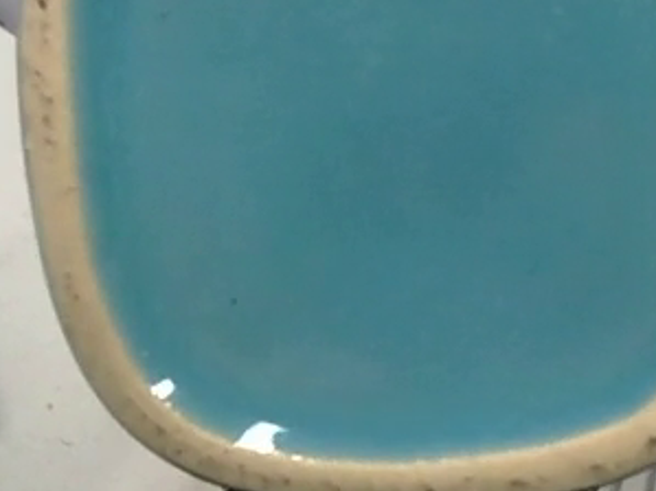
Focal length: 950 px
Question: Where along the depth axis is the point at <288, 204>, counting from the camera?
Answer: around 6.8 cm

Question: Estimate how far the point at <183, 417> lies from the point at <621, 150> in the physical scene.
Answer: around 3.6 cm

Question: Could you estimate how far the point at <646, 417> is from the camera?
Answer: around 6.4 cm

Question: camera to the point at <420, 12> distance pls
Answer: around 6.6 cm

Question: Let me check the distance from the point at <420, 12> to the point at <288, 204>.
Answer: around 1.6 cm

